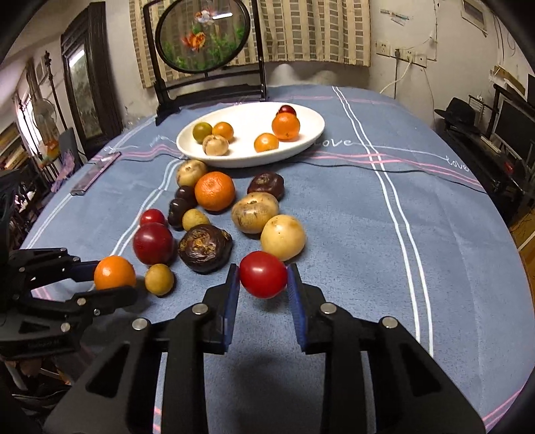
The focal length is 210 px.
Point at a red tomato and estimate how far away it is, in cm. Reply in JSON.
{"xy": [262, 274], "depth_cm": 11.7}
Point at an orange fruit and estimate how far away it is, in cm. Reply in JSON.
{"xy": [214, 189], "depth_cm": 21.0}
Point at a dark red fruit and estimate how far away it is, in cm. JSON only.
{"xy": [153, 238], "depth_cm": 16.1}
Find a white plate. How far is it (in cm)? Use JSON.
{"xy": [249, 119], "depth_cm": 39.8}
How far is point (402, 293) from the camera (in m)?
0.129
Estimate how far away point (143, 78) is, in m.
0.986
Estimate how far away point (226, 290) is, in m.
0.092
